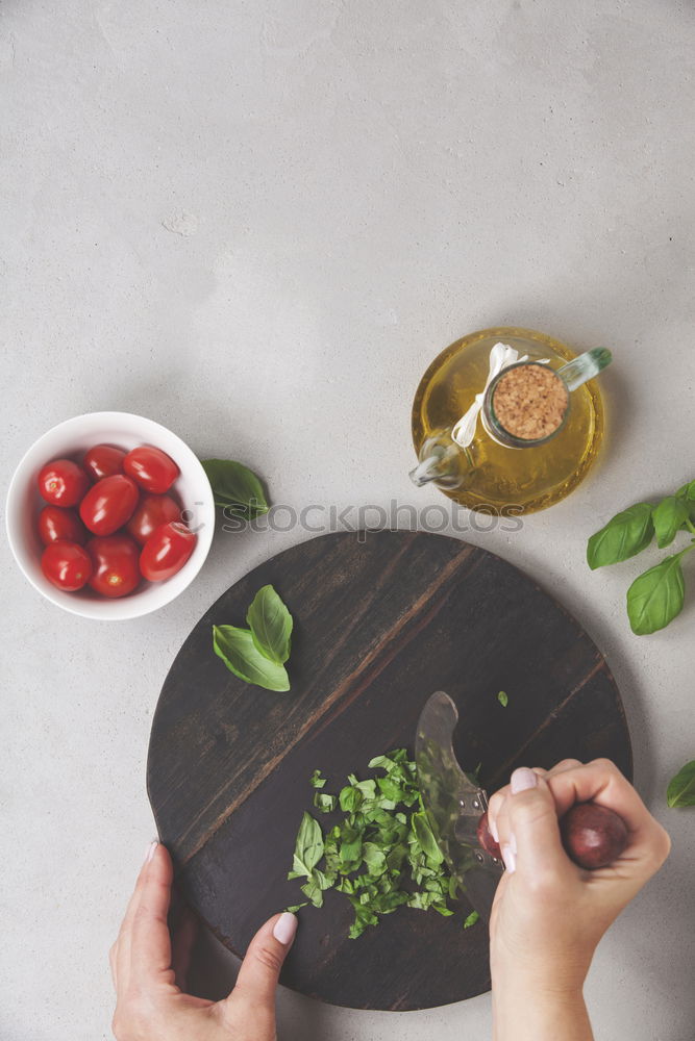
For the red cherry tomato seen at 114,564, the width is 2.5 centimeters.
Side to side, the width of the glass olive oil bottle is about 11.1 centimeters.
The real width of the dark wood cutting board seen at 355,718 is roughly 28.2 centimeters.
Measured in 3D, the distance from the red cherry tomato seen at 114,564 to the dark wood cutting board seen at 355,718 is 17.0 centimeters.
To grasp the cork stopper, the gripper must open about 4.2 centimeters.
